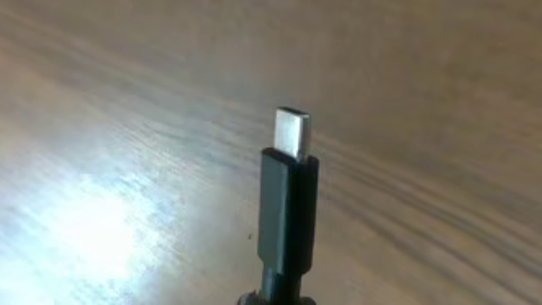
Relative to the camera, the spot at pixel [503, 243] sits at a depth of twenty-two centimetres.
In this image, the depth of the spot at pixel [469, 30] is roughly twenty-two centimetres.
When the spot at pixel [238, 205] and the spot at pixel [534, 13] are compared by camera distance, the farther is the spot at pixel [238, 205].
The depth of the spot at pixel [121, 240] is thirty-three centimetres.
